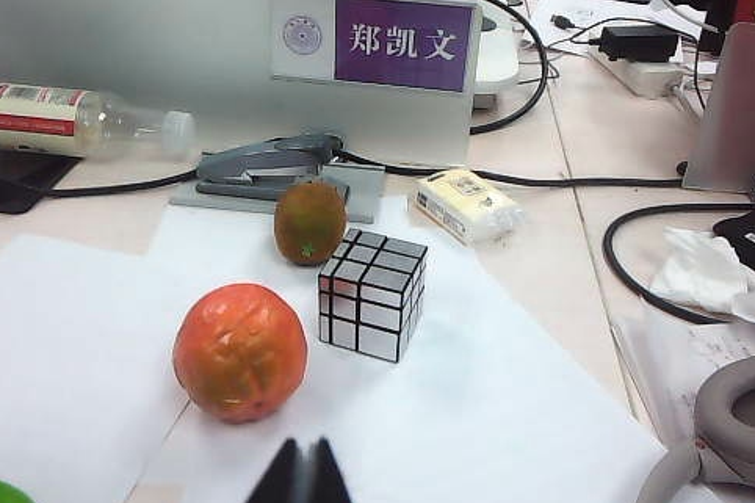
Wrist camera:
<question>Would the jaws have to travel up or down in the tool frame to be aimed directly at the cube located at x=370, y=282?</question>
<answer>Down.</answer>
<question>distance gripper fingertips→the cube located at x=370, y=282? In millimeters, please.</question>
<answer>351 mm.</answer>
